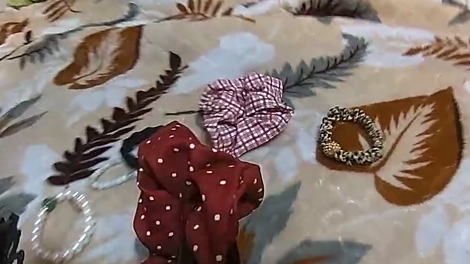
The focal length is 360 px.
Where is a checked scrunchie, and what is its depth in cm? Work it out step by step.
Position in the image: (247, 109)
Edge pixels: (203, 127), (283, 98)
Size in the image = sqrt((283 - 203)^2 + (127 - 98)^2) = 85 px
Physical size: about 7.3 cm
Distance from the camera = focal length * physical size / size in the image = 360 * 7.3 / 85 = 30.9 cm
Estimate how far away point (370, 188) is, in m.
0.232
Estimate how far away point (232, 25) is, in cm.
42.5
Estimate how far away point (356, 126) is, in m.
0.280
